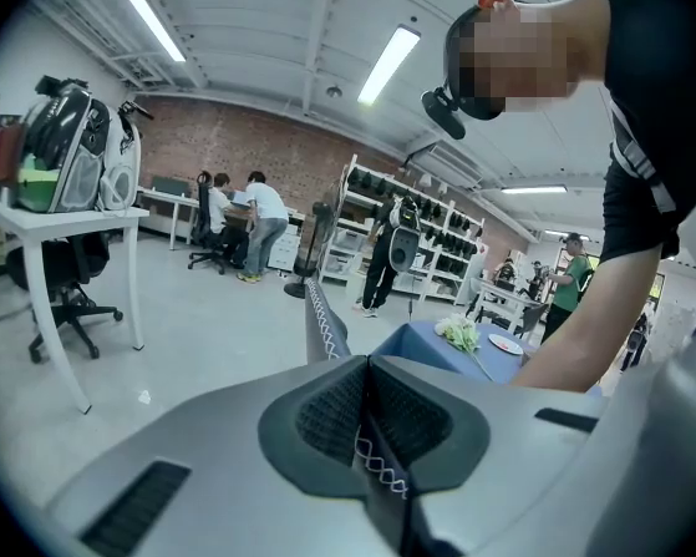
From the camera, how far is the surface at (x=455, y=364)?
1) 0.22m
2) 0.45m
2)
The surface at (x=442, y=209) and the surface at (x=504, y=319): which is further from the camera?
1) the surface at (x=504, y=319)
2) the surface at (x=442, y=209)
2)
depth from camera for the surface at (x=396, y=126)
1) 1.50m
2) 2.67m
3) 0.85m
2)
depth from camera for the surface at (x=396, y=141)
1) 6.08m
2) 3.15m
2)
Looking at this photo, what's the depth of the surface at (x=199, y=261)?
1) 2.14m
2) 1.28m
1)
